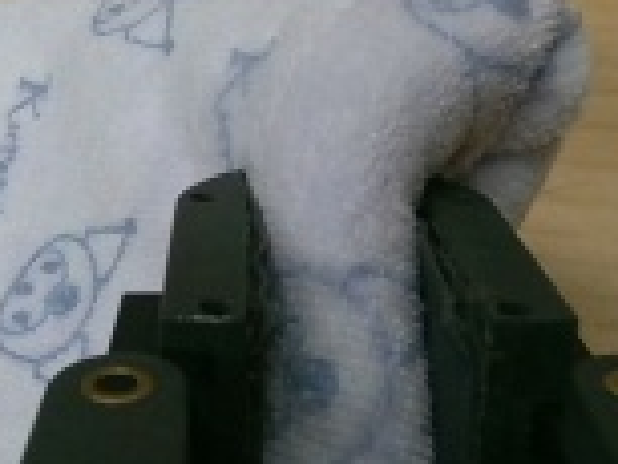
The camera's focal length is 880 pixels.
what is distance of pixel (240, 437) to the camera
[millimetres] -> 75 millimetres.
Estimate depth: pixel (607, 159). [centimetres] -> 16 centimetres.
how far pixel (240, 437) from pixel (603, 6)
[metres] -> 0.14 metres.
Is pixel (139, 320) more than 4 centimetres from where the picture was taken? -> Yes.
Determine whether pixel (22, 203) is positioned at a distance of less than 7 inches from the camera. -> Yes.
